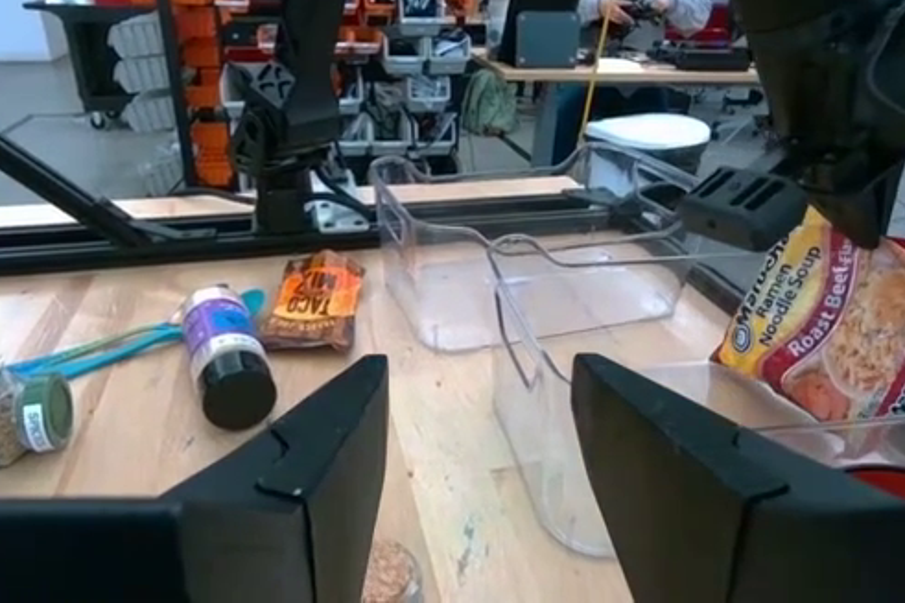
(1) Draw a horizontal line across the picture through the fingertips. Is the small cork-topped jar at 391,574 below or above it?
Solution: below
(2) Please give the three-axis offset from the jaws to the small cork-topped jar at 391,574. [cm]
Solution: 2.5 cm left; 17.9 cm down; 11.8 cm forward
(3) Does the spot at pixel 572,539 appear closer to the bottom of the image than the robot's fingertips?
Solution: yes
